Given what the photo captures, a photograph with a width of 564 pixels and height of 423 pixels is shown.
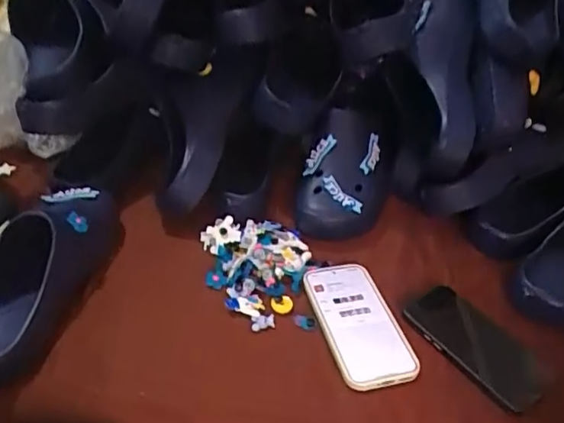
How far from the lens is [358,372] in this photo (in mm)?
559

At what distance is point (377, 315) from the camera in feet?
2.047

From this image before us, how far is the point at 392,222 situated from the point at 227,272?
234 mm

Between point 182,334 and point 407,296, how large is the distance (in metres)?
0.296

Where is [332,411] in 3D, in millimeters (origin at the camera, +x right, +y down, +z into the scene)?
(49, 196, 535)

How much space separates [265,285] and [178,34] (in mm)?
328

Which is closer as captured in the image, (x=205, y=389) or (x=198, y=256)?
(x=205, y=389)

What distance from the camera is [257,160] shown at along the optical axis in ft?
2.996

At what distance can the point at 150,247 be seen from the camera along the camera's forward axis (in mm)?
705

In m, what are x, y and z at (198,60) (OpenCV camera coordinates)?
(-0.114, -0.205, 0.740)

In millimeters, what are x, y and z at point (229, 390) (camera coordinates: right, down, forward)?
(-51, 174, 530)

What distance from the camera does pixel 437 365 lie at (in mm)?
584

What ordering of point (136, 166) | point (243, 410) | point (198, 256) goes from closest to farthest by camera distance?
point (243, 410) < point (198, 256) < point (136, 166)

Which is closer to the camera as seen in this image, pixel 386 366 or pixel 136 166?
pixel 386 366

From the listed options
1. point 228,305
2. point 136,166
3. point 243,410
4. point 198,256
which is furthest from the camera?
point 136,166

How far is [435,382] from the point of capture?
1.878 feet

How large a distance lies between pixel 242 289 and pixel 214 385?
140 millimetres

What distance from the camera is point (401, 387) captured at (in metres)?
0.559

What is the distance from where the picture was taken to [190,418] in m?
0.525

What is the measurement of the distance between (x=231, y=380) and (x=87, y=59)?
50.3 centimetres

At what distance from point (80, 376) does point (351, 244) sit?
375 mm

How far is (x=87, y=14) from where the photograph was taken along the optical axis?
739mm

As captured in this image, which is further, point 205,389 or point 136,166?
point 136,166
